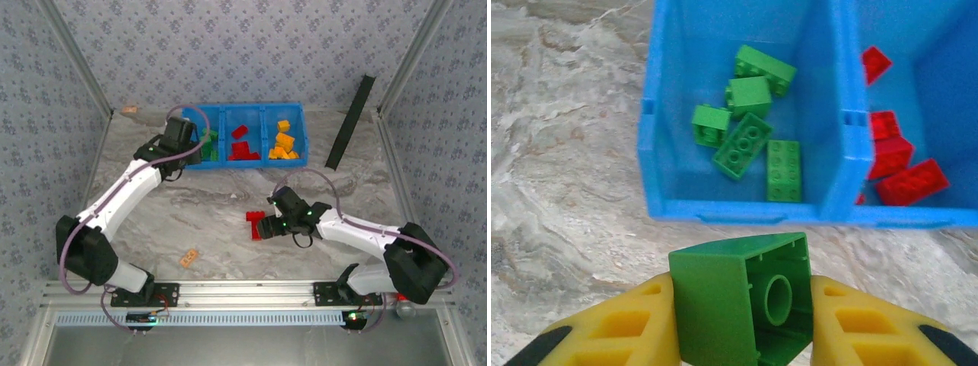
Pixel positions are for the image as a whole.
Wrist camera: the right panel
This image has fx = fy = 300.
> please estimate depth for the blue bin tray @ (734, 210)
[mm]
247
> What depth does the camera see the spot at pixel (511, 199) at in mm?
288
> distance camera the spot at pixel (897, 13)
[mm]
316
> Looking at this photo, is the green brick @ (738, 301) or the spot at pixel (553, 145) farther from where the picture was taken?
spot at pixel (553, 145)
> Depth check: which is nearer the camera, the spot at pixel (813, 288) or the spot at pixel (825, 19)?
spot at pixel (813, 288)
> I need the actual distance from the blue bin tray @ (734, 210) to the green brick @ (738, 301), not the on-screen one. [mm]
173
